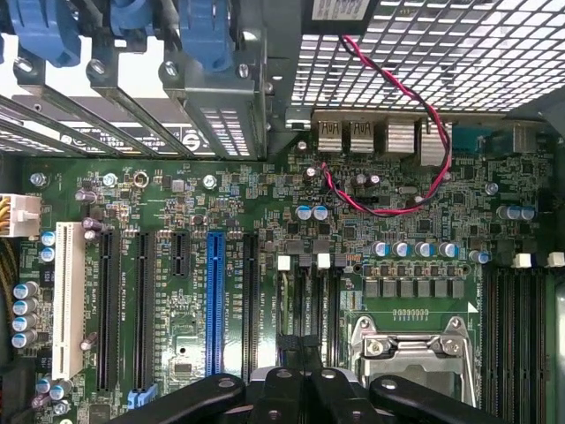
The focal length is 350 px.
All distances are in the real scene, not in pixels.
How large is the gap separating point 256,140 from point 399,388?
0.116 m

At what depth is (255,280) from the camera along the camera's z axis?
8.06 inches

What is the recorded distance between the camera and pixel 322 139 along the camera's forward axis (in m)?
0.195

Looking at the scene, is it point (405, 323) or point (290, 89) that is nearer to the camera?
point (290, 89)

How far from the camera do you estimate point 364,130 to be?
19.6 centimetres

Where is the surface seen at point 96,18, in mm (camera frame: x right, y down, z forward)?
(-51, -54, 94)

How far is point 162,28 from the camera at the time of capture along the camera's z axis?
0.096 metres

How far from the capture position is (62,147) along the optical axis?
181 millimetres

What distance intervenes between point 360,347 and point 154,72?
182 millimetres

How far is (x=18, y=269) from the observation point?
0.203 m

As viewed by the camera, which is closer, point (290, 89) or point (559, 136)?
point (290, 89)

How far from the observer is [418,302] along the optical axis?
0.694 ft

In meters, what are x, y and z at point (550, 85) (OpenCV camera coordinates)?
(0.112, -0.055, 0.143)

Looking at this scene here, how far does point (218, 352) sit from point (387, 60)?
173 millimetres

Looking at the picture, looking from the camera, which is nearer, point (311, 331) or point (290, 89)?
point (290, 89)

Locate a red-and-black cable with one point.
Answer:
(435,117)

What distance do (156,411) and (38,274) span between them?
170 mm

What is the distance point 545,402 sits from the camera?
0.211m
